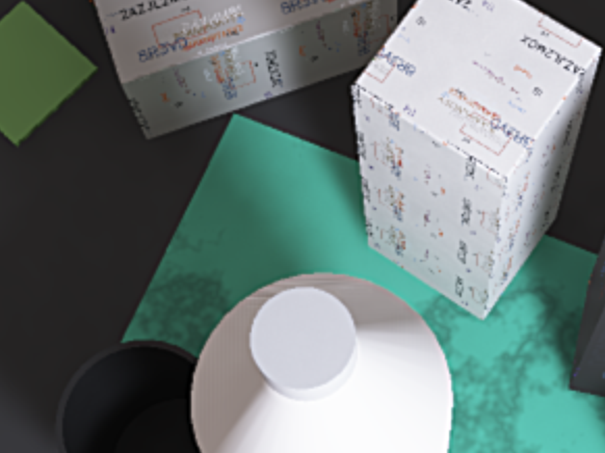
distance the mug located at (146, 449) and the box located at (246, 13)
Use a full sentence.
Measured point to point, the mug located at (146, 449) and the box located at (246, 13) are 0.221 m apart.
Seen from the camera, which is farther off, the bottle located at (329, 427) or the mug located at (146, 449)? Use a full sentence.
Of the bottle located at (329, 427) and the mug located at (146, 449), the one sitting further away is the mug.
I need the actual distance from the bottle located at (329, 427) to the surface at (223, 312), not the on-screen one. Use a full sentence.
The vector from the bottle located at (329, 427) to the surface at (223, 312) has a length of 0.309 m.
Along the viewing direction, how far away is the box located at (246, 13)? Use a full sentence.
From the viewpoint of this photo, the box located at (246, 13) is 0.713 m away.
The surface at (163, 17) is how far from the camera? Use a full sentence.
The camera is separated from the surface at (163, 17) by 0.716 m.
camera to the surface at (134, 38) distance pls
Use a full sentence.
The estimated depth of the surface at (134, 38) from the camera is 0.713 m.
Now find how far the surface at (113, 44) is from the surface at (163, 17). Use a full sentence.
As the crow flies, the surface at (163, 17) to the surface at (113, 44) is 0.028 m.
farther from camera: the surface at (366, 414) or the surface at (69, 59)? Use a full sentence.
Between the surface at (366, 414) and the surface at (69, 59), the greater distance from the camera belongs to the surface at (69, 59).
